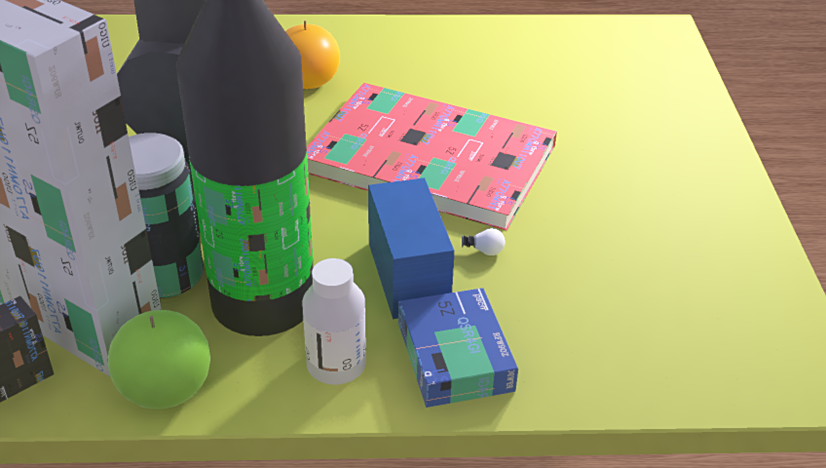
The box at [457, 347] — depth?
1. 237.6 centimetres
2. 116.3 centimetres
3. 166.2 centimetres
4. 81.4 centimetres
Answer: 4
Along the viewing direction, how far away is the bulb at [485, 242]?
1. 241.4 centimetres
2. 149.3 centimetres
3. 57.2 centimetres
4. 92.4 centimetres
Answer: 4
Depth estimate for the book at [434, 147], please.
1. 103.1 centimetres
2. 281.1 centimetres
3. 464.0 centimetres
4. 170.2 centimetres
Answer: 1
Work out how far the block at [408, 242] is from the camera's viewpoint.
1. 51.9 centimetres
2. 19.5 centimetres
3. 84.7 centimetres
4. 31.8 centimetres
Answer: 3
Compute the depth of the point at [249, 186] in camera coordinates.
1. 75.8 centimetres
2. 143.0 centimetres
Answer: 1
